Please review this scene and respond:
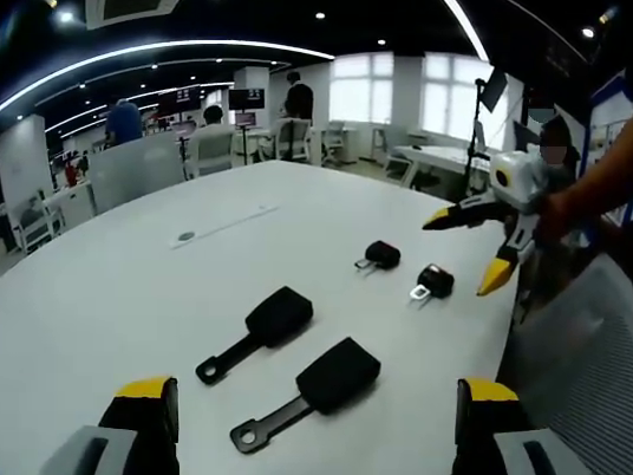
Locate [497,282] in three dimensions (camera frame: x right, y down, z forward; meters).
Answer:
(0.201, 0.046, 0.220)

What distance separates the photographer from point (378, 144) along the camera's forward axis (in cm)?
456.3

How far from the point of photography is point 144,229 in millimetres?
522

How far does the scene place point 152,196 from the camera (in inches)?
30.51

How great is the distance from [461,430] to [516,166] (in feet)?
0.92

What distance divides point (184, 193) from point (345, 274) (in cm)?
66.5

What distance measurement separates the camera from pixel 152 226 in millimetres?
542

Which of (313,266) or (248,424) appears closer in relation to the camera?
(248,424)

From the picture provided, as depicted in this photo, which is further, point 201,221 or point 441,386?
point 201,221

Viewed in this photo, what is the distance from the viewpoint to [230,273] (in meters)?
0.38

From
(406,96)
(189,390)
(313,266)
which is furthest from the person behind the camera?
(406,96)

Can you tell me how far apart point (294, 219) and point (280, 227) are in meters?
0.05

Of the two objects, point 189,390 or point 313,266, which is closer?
point 189,390

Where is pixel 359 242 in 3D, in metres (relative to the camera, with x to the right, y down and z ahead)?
(0.083, 0.010, 0.475)

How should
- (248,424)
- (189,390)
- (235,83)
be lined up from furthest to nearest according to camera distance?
(235,83) > (189,390) > (248,424)

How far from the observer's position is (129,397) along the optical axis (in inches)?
2.33

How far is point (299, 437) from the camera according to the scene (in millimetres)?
169

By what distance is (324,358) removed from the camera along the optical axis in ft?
0.73

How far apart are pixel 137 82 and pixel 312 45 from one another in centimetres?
423.7

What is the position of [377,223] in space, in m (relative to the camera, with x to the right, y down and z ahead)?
(0.138, -0.032, 0.555)

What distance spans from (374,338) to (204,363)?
0.650ft

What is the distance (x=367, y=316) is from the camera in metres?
0.31

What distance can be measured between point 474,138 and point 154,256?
78.25 inches
